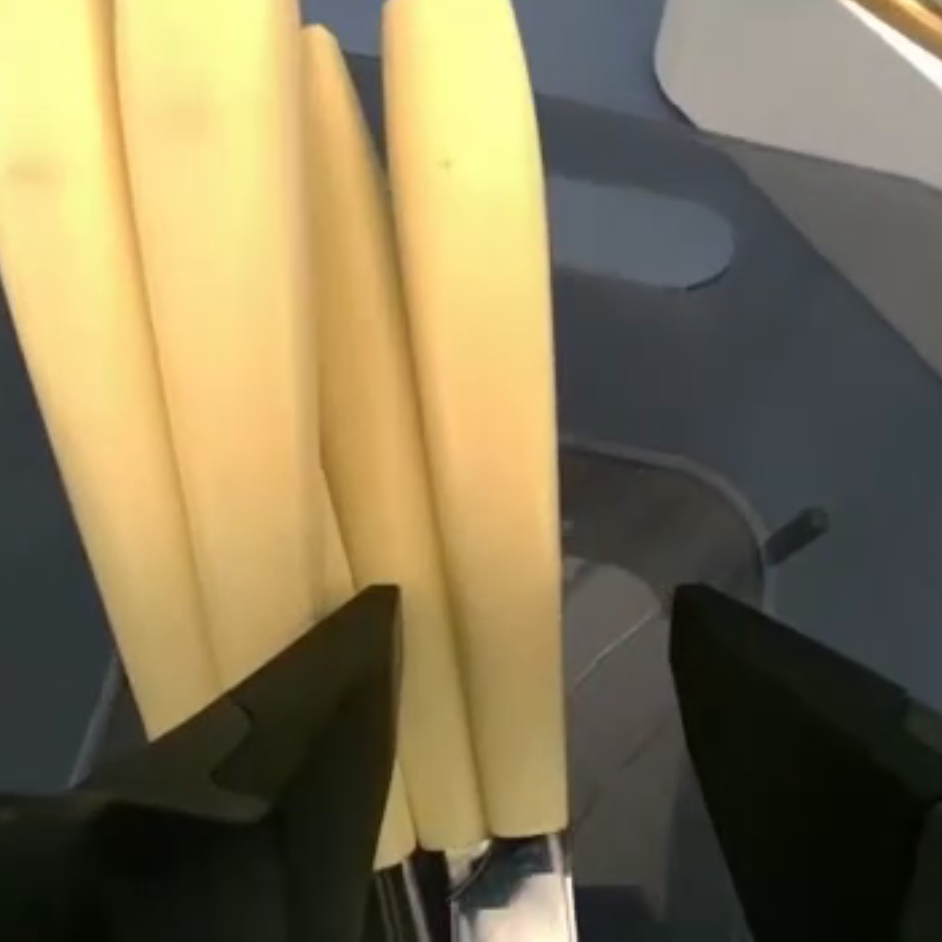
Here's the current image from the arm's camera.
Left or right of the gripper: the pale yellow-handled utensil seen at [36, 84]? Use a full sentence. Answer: With the gripper as reference, the pale yellow-handled utensil seen at [36, 84] sits to the left.
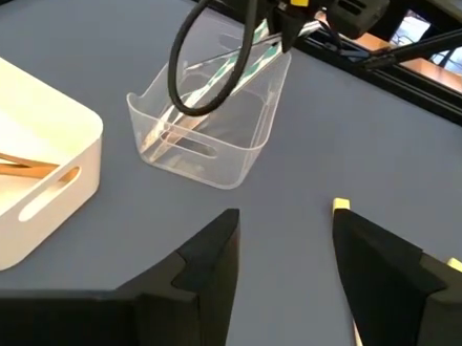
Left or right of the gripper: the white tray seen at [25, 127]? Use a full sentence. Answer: With the gripper as reference, the white tray seen at [25, 127] sits to the left.
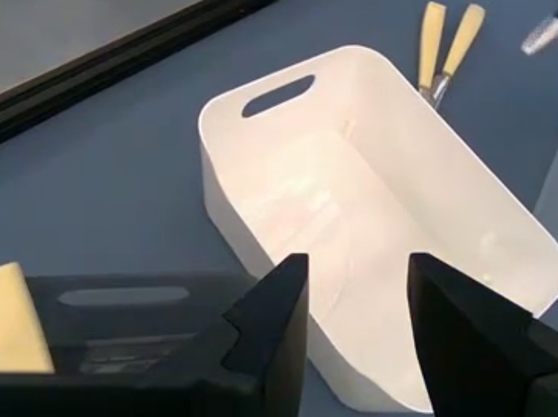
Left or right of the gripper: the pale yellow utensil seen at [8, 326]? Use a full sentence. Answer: With the gripper as reference, the pale yellow utensil seen at [8, 326] sits to the left.
